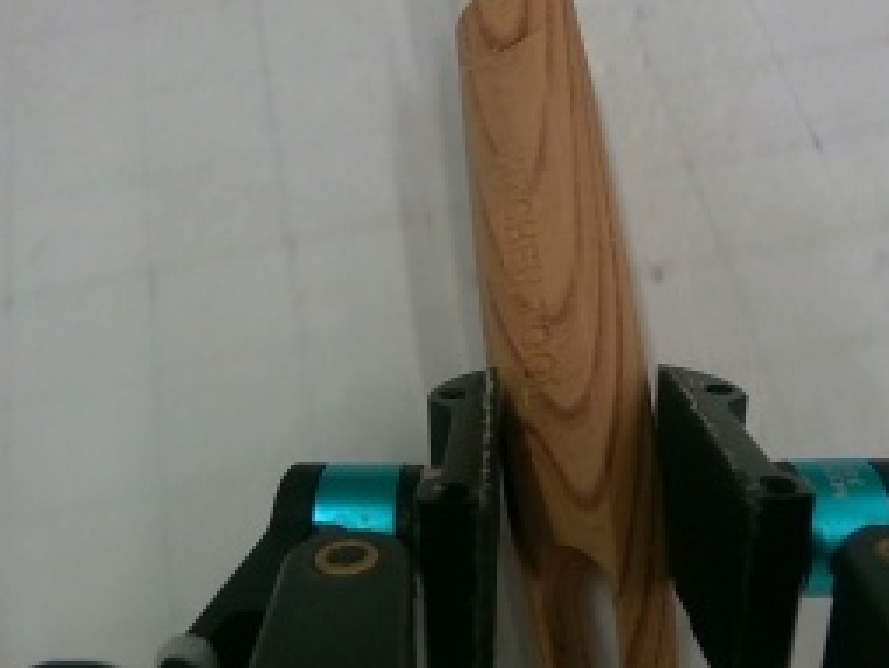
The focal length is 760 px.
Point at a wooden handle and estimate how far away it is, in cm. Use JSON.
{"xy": [547, 239], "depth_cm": 9.6}
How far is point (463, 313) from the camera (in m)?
0.12
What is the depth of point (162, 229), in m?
0.13
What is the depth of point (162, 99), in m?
0.14
